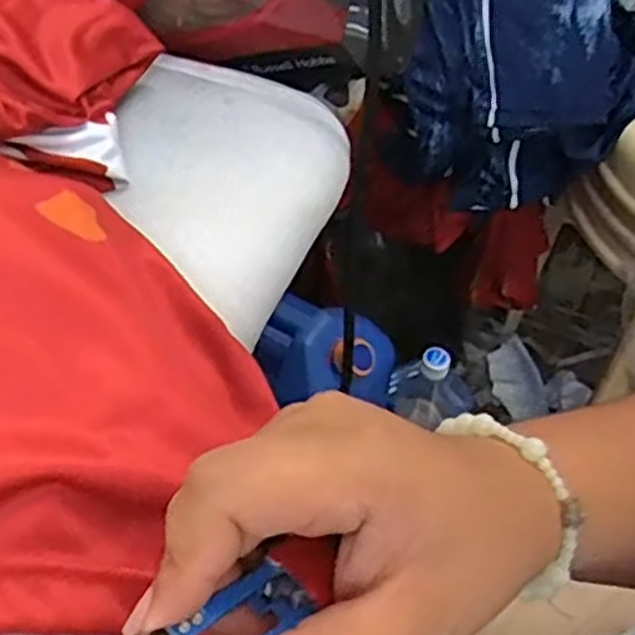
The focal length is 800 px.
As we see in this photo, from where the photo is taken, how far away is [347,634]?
0.20 m

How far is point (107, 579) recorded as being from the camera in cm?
30.1

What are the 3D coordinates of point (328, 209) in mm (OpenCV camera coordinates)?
(5, -67, 497)

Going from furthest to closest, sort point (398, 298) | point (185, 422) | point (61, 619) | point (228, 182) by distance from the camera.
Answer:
point (398, 298)
point (228, 182)
point (185, 422)
point (61, 619)

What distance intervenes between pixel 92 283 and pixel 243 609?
6.24 inches

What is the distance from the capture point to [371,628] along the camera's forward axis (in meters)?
0.21

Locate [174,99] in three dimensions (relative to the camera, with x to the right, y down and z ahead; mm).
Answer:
(-93, -141, 507)

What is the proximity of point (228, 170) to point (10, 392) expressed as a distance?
0.762 ft

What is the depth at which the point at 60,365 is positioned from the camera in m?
0.30

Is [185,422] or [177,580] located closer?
[177,580]

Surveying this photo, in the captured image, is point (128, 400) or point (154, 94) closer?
point (128, 400)

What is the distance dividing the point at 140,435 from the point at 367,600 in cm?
13.0

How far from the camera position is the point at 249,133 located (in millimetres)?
496

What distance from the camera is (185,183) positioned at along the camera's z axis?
0.47 metres

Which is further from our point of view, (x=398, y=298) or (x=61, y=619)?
(x=398, y=298)

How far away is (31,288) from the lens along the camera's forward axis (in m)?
0.30

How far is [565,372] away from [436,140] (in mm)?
585

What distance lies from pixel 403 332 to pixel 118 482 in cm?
88.1

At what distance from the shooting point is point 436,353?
3.073 feet

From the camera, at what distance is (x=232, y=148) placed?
1.602 ft

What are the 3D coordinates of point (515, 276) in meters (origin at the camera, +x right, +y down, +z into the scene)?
(0.248, -0.055, 1.053)

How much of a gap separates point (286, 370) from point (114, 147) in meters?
0.42

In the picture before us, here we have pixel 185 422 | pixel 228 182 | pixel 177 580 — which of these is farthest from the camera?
pixel 228 182
